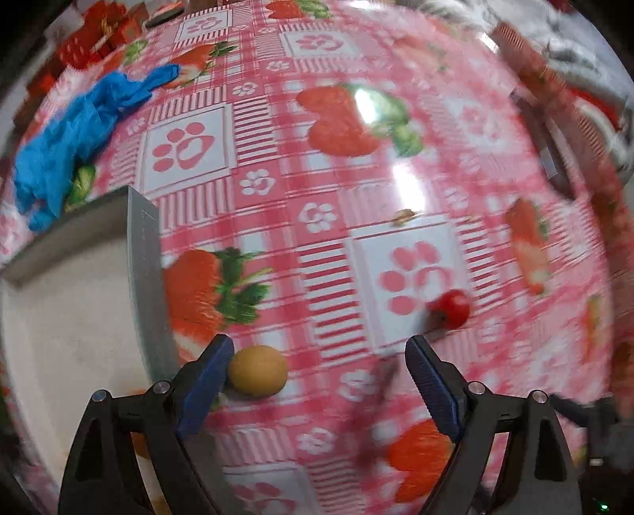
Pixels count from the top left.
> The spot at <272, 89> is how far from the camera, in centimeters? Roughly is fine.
15 centimeters
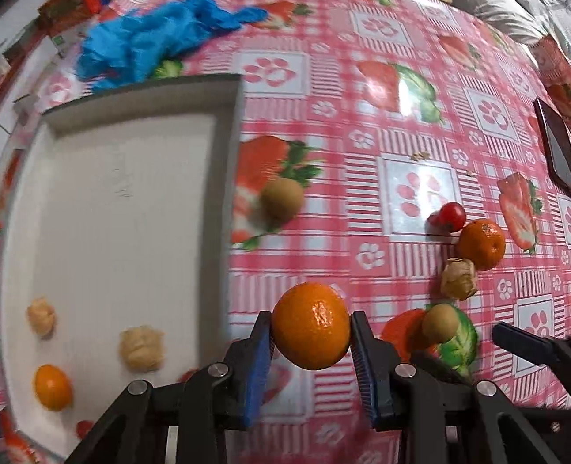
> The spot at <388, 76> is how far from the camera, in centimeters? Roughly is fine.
23 centimeters
